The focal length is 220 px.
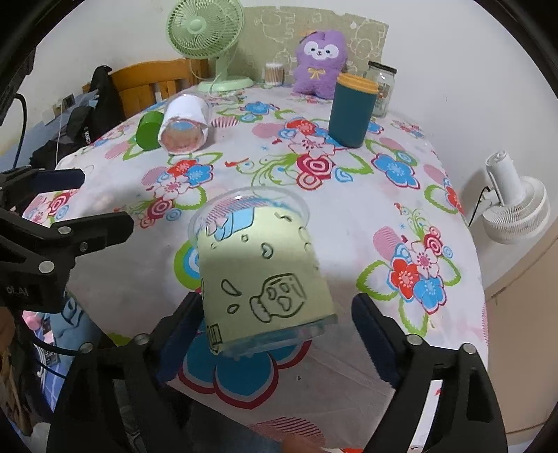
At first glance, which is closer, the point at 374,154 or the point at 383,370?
the point at 383,370

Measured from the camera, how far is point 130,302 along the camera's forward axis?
0.133 m

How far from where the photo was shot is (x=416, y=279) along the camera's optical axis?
162 millimetres

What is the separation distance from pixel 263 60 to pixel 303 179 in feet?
1.915

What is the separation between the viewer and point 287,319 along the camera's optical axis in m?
0.080

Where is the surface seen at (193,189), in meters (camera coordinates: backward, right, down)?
(-0.214, -0.090, -0.052)

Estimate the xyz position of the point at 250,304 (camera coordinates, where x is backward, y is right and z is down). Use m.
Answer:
(-0.082, -0.011, 0.026)

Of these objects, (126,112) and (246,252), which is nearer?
(246,252)

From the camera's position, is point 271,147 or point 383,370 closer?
point 383,370

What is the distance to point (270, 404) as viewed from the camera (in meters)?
0.102

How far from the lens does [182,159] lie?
0.252m

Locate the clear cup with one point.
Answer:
[265, 279]

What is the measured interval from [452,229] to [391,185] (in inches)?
3.97

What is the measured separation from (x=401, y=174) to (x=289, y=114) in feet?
0.763

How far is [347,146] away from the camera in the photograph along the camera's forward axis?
0.297 m

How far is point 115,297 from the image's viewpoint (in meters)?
0.133

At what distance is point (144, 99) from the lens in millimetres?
683

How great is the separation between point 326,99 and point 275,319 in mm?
582
